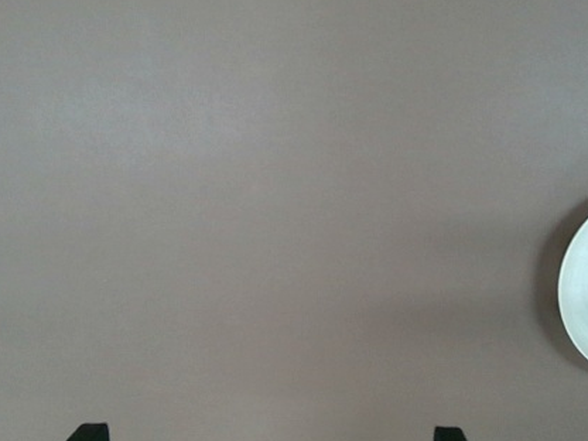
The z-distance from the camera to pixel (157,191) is 63 cm.
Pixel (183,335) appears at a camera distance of 64 cm.
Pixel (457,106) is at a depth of 60 cm.
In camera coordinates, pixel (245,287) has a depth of 63 cm.
